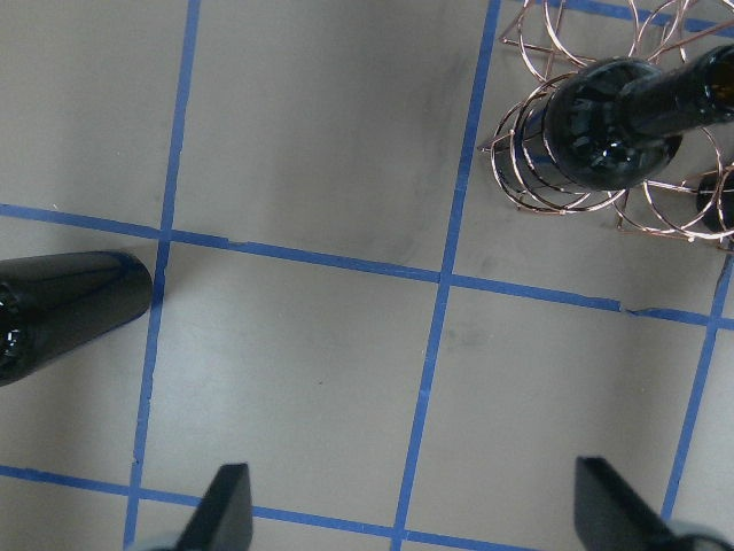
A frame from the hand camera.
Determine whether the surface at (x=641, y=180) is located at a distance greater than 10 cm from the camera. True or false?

True.

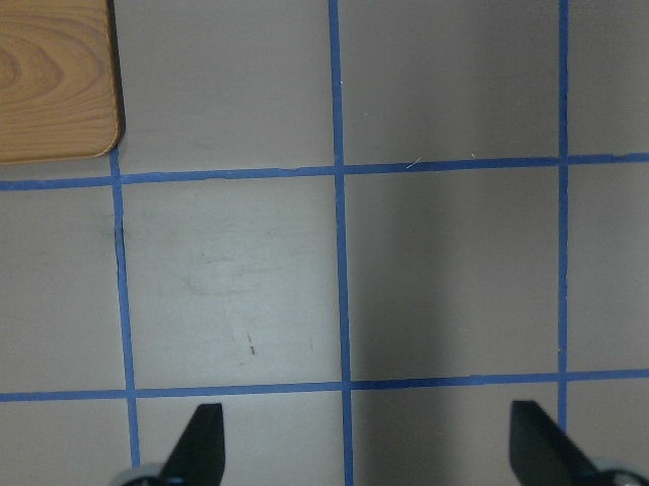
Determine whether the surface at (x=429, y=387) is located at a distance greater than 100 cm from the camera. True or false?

False.

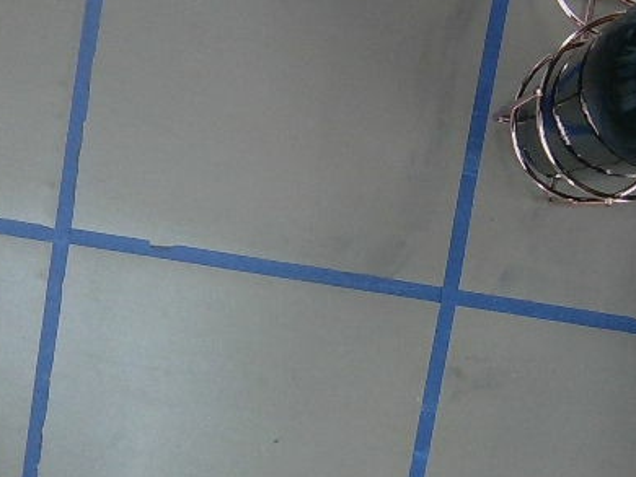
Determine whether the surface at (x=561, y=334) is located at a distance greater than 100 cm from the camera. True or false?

False.

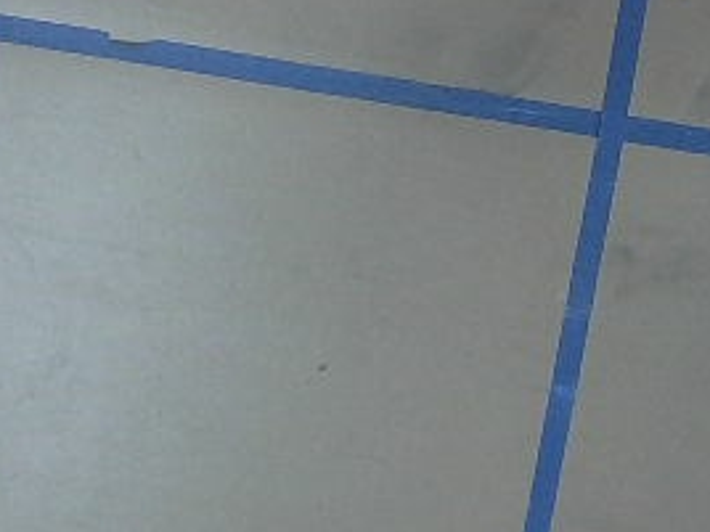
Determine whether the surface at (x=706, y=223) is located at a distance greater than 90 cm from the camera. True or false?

False.

